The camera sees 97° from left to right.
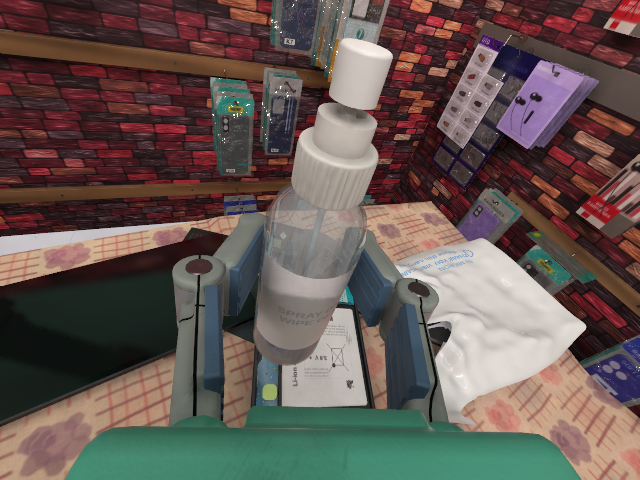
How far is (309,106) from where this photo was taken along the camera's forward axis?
3.131 ft

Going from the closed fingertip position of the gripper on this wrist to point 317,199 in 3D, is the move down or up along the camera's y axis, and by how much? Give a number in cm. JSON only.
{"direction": "up", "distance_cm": 1.8}

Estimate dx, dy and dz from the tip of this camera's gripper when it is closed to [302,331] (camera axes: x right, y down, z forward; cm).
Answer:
(-0.2, 3.6, 0.1)

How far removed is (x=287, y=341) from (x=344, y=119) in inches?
4.04

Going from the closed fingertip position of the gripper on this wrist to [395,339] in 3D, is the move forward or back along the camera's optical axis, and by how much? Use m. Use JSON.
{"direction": "back", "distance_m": 0.037}

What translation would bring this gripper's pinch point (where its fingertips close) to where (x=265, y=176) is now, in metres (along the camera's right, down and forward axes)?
(-0.207, -0.254, 0.971)

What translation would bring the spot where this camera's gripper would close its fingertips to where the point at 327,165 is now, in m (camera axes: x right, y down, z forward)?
(0.008, -0.026, -0.050)

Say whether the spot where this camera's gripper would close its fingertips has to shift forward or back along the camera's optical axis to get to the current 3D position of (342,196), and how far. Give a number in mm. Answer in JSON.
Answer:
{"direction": "back", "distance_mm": 43}

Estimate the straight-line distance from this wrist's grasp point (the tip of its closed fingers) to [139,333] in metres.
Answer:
0.198

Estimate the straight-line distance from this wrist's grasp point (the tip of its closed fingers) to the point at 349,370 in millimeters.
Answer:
167

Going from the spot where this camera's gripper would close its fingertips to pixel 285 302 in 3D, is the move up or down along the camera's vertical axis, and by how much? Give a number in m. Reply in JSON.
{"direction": "down", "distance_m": 0.019}

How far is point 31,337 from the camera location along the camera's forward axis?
22.0 centimetres

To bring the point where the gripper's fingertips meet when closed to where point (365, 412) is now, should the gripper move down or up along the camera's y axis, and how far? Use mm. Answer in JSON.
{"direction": "down", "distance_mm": 24}

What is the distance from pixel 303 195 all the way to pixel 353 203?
0.016 meters

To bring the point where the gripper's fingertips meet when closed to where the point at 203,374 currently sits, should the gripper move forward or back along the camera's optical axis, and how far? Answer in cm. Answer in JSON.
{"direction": "back", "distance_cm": 6.7}

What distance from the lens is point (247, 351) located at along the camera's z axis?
0.256m

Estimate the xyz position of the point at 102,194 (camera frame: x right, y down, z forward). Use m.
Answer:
(-0.707, -0.148, 0.912)

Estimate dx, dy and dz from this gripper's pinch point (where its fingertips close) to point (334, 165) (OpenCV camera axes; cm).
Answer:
(1.0, -2.6, -5.1)

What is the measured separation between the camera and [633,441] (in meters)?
0.266

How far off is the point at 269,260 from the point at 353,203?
38 millimetres
